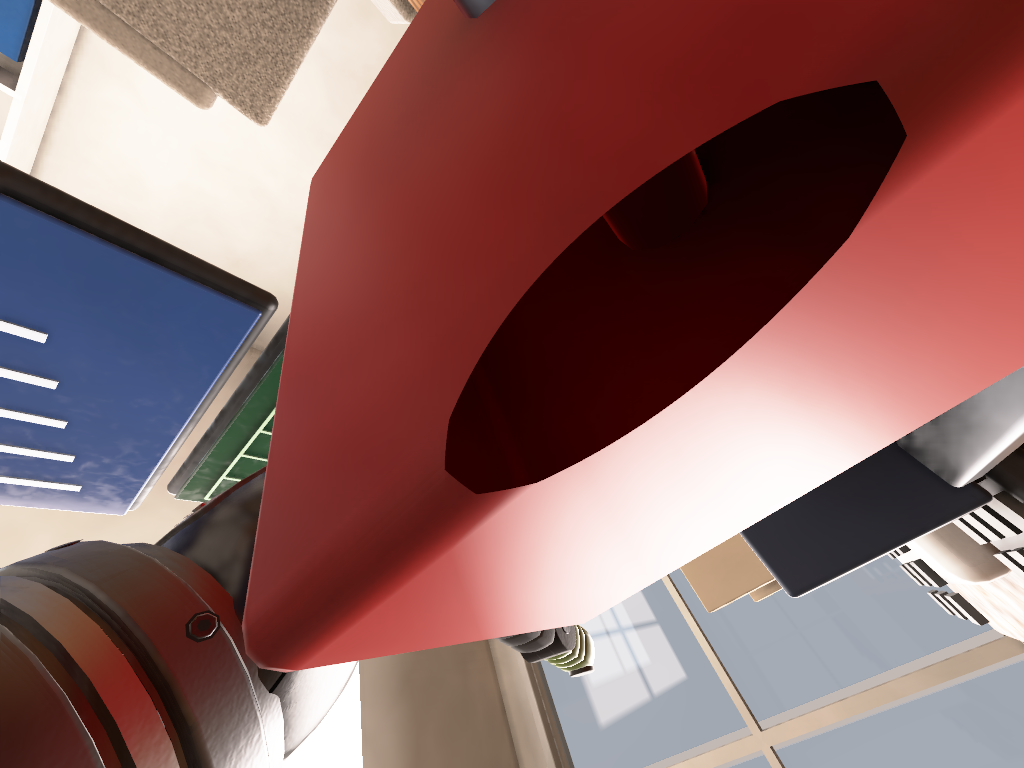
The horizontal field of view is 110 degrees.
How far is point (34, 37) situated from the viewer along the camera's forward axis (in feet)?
4.92

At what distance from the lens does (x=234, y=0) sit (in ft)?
3.23

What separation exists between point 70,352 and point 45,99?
7.950 ft

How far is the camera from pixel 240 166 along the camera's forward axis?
7.262 feet

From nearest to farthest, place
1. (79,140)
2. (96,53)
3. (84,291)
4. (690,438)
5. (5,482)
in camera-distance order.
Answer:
(690,438) < (84,291) < (5,482) < (96,53) < (79,140)

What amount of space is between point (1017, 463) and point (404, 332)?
13.20 inches

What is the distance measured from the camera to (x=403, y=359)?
0.03 metres

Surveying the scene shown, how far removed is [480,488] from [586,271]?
57mm

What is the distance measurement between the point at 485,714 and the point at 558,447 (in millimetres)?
3109

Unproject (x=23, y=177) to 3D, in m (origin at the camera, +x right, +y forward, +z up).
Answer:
(-0.539, 0.399, 0.228)

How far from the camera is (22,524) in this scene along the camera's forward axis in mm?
1483

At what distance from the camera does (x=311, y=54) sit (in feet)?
6.55

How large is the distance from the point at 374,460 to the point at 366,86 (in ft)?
9.54

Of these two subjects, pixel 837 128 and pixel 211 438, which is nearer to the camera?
pixel 837 128

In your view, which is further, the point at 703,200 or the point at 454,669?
the point at 454,669

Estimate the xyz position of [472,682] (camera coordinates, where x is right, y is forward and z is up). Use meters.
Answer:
(-0.264, 2.422, -1.996)

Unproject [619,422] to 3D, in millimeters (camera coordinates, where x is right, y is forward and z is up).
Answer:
(20, 68, -7)

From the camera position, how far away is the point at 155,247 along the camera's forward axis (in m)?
0.47

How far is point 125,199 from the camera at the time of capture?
2144mm

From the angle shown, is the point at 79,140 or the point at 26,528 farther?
the point at 79,140

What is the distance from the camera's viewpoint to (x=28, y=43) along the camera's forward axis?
1542 mm

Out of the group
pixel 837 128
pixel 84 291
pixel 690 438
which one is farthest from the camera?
pixel 84 291

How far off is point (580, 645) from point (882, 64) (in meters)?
0.17
